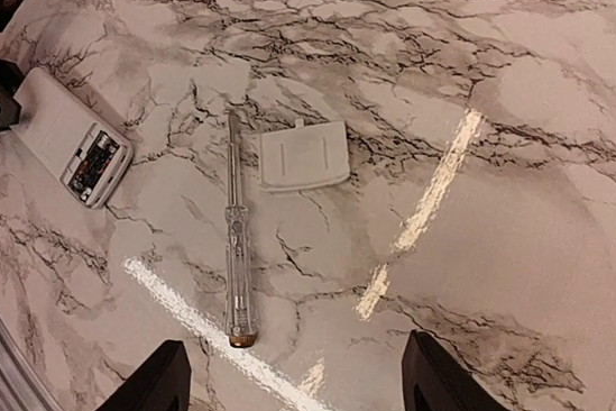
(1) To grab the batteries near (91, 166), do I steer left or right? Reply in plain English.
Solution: Relative to my fingers, the batteries near (91, 166) is on my left.
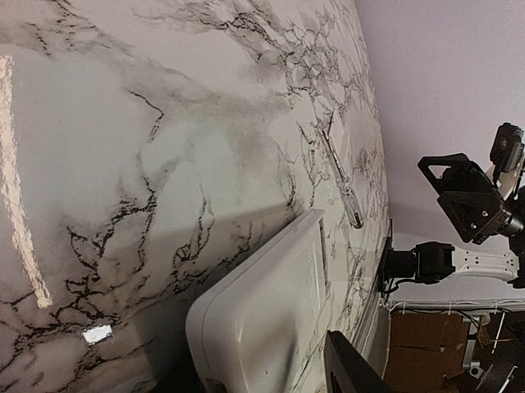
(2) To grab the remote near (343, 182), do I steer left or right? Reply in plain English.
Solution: Relative to my fingers, the remote near (343, 182) is on my right.
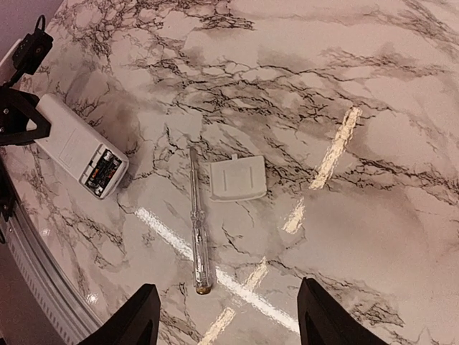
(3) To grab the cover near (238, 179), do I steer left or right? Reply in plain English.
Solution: Relative to my fingers, the cover near (238, 179) is on my right.
